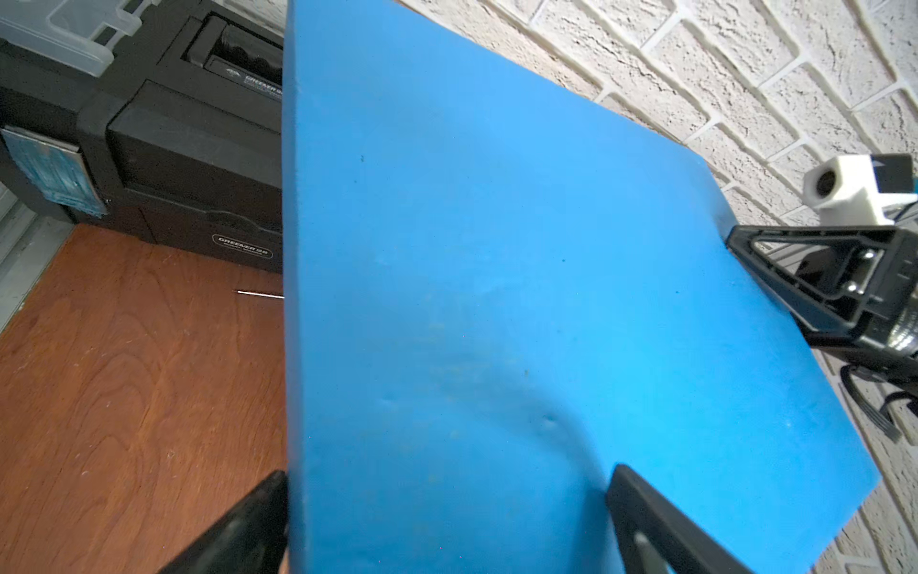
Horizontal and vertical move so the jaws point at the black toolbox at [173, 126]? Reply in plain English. To point right at the black toolbox, I need to shift 23.1 centimeters to the left and 8.4 centimeters up.
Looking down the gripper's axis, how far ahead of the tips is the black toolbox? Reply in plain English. To be level with the black toolbox, the gripper must still advance 23.4 centimeters.
